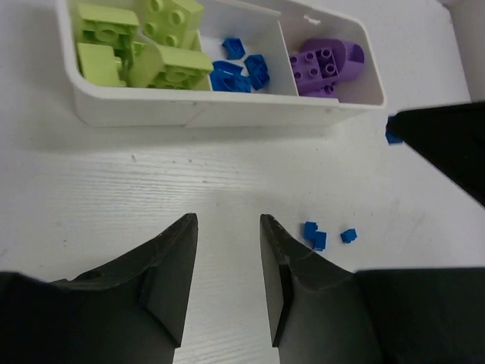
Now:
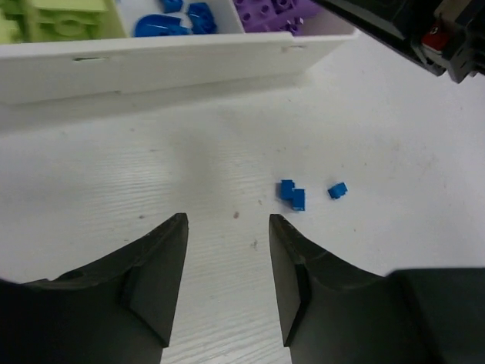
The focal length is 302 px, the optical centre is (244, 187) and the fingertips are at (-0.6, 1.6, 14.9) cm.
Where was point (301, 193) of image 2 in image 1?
[323, 236]
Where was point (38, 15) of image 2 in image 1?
[161, 66]
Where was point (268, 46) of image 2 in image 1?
[318, 108]
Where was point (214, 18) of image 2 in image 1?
[268, 71]
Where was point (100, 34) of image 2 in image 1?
[196, 82]
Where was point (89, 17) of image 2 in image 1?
[195, 71]
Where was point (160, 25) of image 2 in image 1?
[227, 71]
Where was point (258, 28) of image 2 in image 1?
[306, 86]
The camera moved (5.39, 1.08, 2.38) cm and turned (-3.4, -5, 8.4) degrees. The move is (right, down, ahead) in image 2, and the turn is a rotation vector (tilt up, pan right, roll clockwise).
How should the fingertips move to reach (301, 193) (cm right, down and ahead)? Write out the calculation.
Same point in image 1: (323, 236)
Lens distortion: small
Without the rotation = (323, 236) rotated by (3.4, 5, -8.4) degrees = (356, 205)
Shift in x = 356 - 301 = 55 px
Pixels from centre = 356 - 244 = 112 px
Depth = (focal length * move right - pixels from centre * move ahead) / shift = (302 * 5.39 - 112 * 2.38) / 55 = (1627.78 - 266.56) / 55 = 1361.22 / 55 = 24.7 cm
Right of the camera = (x - centre x) * depth / focal length = (301 - 244) * 24.7 / 302 = 4.7 cm
Down from the camera = (y - centre y) * depth / focal length = (193 - 187) * 24.7 / 302 = 0.5 cm
From the fingertips = (right, down, depth) - fingertips = (4.7, 0.5, 24.7) - (-0.6, 1.6, 14.9) = (5.3, -1.1, 9.8) cm
Would the fingertips close on that exact spot? no
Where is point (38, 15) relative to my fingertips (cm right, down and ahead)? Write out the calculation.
Same point in image 1: (161, 66)
Lens distortion: small
Without the rotation = (161, 66) rotated by (3.4, 5, -8.4) degrees = (169, 59)
Shift in x = 169 - 38 = 131 px
Pixels from centre = 169 - 244 = -75 px
Depth = (focal length * move right - pixels from centre * move ahead) / shift = (302 * 5.39 - (-75) * 2.38) / 131 = (1627.78 - (-178.5)) / 131 = 1806.28 / 131 = 13.8 cm
Right of the camera ~ -9.5 cm
Down from the camera ~ -8.0 cm
From the fingertips = (right, down, depth) - fingertips = (-9.5, -8.0, 13.8) - (-0.6, 1.6, 14.9) = (-8.9, -9.6, -1.1) cm
Would the fingertips close on that exact spot? no
